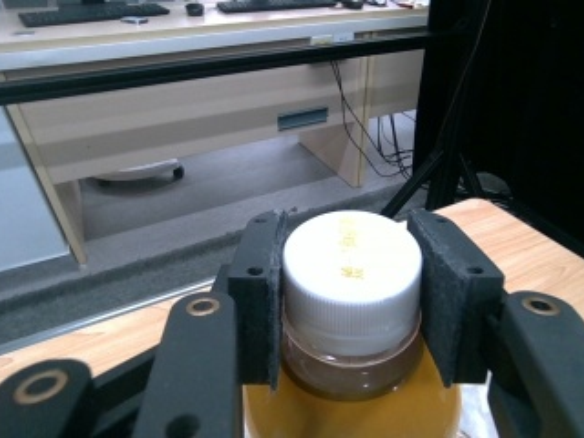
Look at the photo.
| front-most of point (156, 22), point (55, 271) | Point (156, 22) |
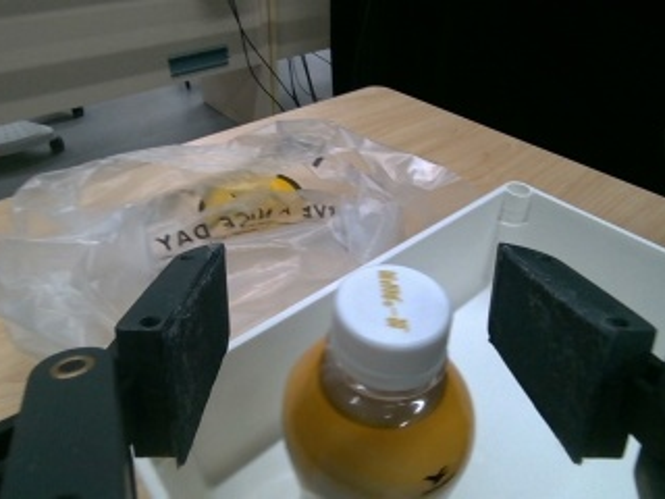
| front-most of the white-capped bottle @ (377, 416), point (142, 448) | Point (142, 448) |
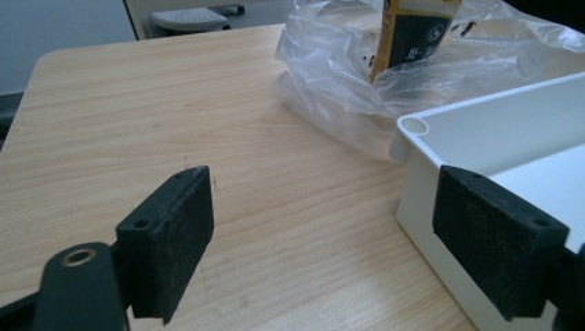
| front-most of the bag @ (331, 76), point (68, 135) | The bag @ (331, 76) |
